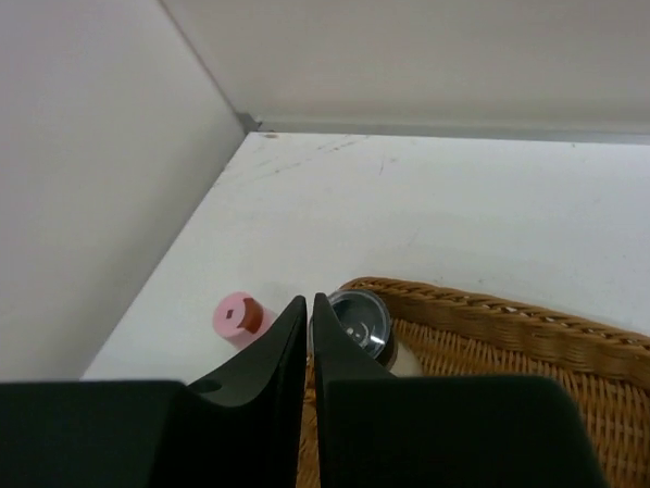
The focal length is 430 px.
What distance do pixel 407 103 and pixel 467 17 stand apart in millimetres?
152

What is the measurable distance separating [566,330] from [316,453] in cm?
32.7

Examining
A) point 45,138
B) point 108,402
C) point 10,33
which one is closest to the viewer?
point 108,402

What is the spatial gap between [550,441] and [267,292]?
1.689 ft

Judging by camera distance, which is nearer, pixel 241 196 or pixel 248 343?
pixel 248 343

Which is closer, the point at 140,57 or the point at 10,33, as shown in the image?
the point at 10,33

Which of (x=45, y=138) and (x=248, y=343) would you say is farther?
(x=45, y=138)

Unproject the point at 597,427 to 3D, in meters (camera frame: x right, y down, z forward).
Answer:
(0.207, 0.140, 0.319)

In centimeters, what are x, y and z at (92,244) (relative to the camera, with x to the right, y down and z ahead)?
(-34.7, 0.0, 63.4)

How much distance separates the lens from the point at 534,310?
0.337 meters

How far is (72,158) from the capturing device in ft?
1.930

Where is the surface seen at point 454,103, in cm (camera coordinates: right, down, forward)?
(16.7, -18.1, 55.1)

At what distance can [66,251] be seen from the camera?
0.603m

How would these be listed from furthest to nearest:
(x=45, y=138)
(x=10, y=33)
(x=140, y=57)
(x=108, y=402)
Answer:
(x=140, y=57), (x=45, y=138), (x=10, y=33), (x=108, y=402)

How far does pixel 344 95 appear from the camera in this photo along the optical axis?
63.1cm

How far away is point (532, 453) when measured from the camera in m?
0.030

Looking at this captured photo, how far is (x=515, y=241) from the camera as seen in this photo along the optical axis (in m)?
0.444

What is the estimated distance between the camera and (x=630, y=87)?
43.3cm

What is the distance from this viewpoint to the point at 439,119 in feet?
1.909

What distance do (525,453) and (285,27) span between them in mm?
626

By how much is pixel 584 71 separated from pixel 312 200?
13.68 inches

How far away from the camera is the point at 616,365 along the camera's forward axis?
31.9cm

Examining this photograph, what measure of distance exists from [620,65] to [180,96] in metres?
0.612
